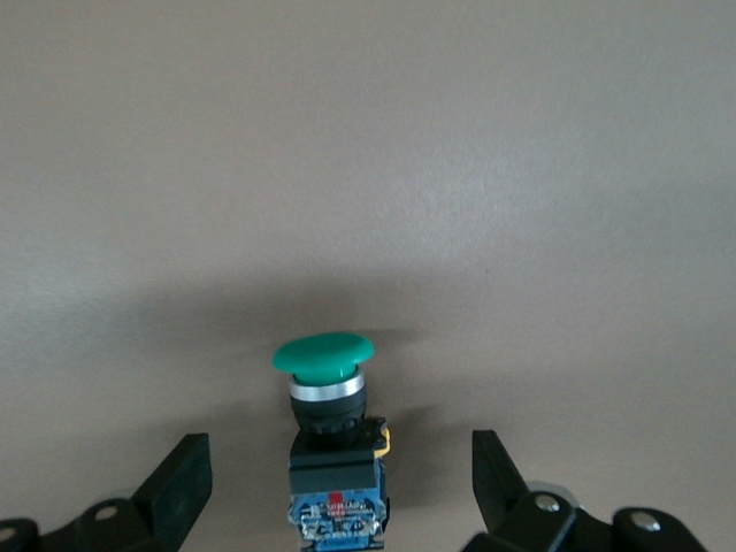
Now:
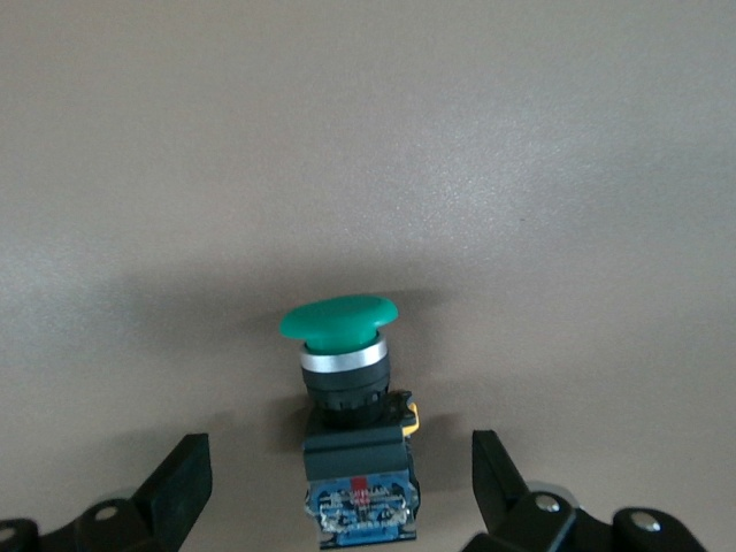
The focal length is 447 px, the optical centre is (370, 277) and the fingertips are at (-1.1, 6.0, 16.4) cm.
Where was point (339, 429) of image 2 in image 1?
[320, 450]
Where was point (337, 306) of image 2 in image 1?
[322, 343]
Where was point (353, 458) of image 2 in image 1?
[331, 475]
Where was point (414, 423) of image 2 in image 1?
[385, 447]
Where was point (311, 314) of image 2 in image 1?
[299, 351]
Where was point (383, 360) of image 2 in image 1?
[360, 391]
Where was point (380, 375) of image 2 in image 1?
[357, 404]
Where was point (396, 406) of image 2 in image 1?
[371, 431]
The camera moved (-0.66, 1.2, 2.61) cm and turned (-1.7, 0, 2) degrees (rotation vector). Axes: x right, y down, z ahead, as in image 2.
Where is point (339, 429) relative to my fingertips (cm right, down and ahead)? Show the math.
Same point in image 1: (320, 450)
Lens distortion: small
Without the rotation = (320, 450) rotated by (1.7, 0, -2) degrees = (326, 437)
Disparity in x = 326 - 339 = -13 px
Pixels from centre = 326 - 370 = -44 px
Depth = (focal length × move right - pixels from centre × move ahead) / disparity = (447 × (-0.66) - (-44) × 2.61) / (-13) = (-295.02 - (-114.84)) / (-13) = -180.18 / (-13) = 13.9 cm
Right of the camera = (x - centre x) × depth / focal length = (339 - 370) × 13.9 / 447 = -1.0 cm
Down from the camera = (y - centre y) × depth / focal length = (429 - 277) × 13.9 / 447 = 4.7 cm
Offset = (right, down, depth) - fingertips = (-1.0, 4.7, 13.9) - (-1.1, 6.0, 16.4) = (0.1, -1.3, -2.5) cm
If I closed now, would that point be between the fingertips? maybe
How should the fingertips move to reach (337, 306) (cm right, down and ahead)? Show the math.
Same point in image 1: (322, 343)
Lens distortion: small
Without the rotation = (322, 343) rotated by (1.7, 0, -2) degrees = (324, 331)
Disparity in y = 331 - 306 = 25 px
Pixels from centre = 331 - 277 = 54 px
Depth = (focal length × move down - pixels from centre × move ahead) / disparity = (447 × 1.2 - 54 × 2.61) / 25 = (536.4 - 140.94) / 25 = 395.46 / 25 = 15.8 cm
Right of the camera = (x - centre x) × depth / focal length = (337 - 370) × 15.8 / 447 = -1.2 cm
Down from the camera = (y - centre y) × depth / focal length = (306 - 277) × 15.8 / 447 = 1.0 cm
Offset = (right, down, depth) - fingertips = (-1.2, 1.0, 15.8) - (-1.1, 6.0, 16.4) = (-0.1, -5.0, -0.6) cm
If I closed now, would that point be between the fingertips? no
